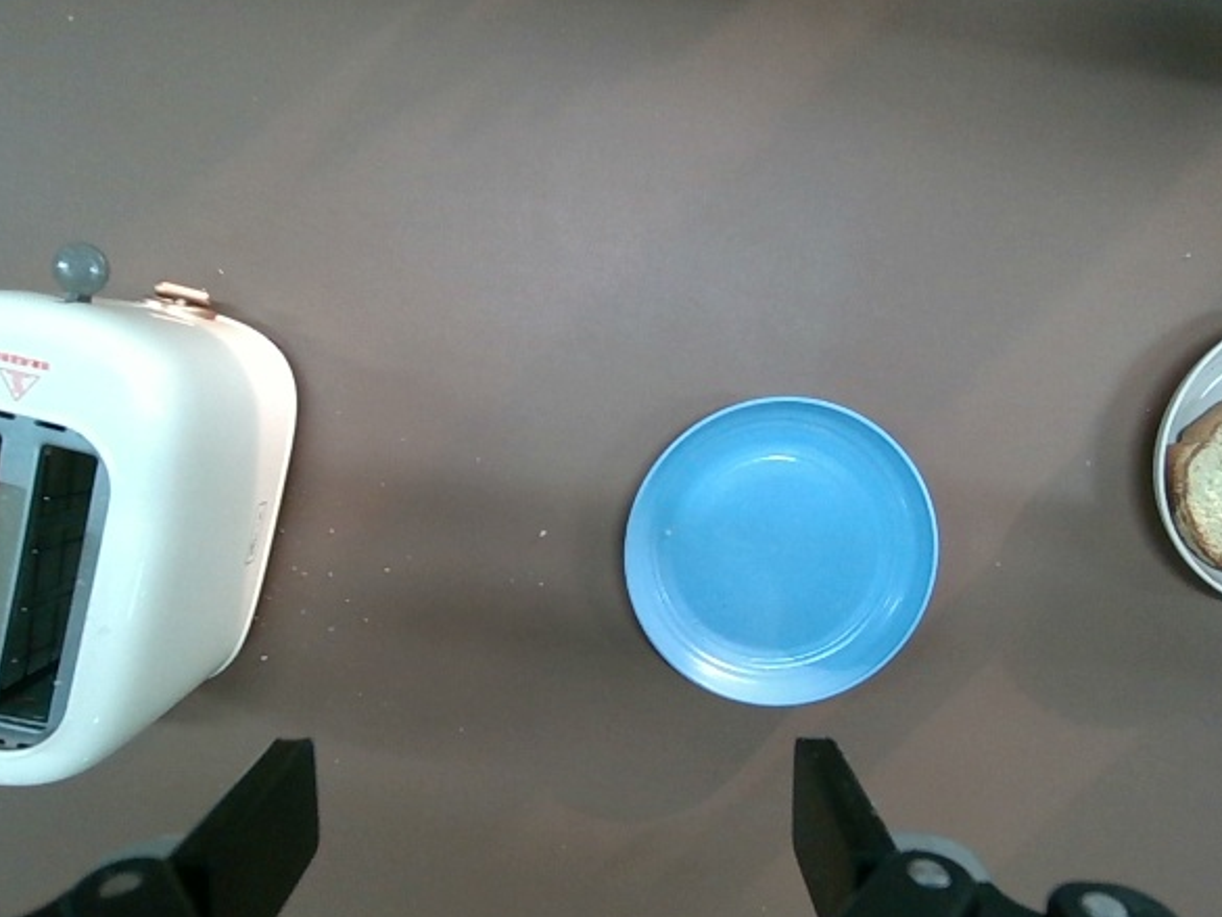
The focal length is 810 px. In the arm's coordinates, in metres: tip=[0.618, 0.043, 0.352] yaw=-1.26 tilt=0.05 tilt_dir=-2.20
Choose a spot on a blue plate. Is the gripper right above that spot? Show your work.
Blue plate: at (780, 535)
Spot straight below the gripper: (576, 474)
Error right in the image ≈ 0.132 m
Error up in the image ≈ -0.043 m
Image right, in the arm's axes = (cos(yaw), sin(yaw)) = (cos(-1.26), sin(-1.26)) = (0.306, -0.952)
Image up, in the arm's axes = (-sin(yaw), cos(yaw)) = (0.952, 0.306)
Move = error right * image right + error up * image up = 0.132 * (0.306, -0.952) + (-0.043) * (0.952, 0.306) = (-0.001, -0.139) m
New position = tip + move = (0.618, 0.043) + (-0.001, -0.139) = (0.617, -0.096) m
Distance to move = sqrt((-0.001)^2 + (-0.139)^2) = 0.139 m
Lined up (within 0.02 m)? 0.139 >= 0.02, so no
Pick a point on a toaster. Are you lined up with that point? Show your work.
Toaster: at (130, 425)
Spot straight below the gripper: (576, 474)
Error right in the image ≈ -0.191 m
Error up in the image ≈ 0.052 m
Image right, in the arm's axes = (cos(yaw), sin(yaw)) = (cos(-1.26), sin(-1.26)) = (0.306, -0.952)
Image up, in the arm's axes = (-sin(yaw), cos(yaw)) = (0.952, 0.306)
Move = error right * image right + error up * image up = -0.191 * (0.306, -0.952) + 0.052 * (0.952, 0.306) = (-0.009, 0.198) m
New position = tip + move = (0.618, 0.043) + (-0.009, 0.198) = (0.609, 0.241) m
Distance to move = sqrt((-0.009)^2 + 0.198^2) = 0.198 m
Lined up (within 0.02 m)? 0.198 >= 0.02, so no
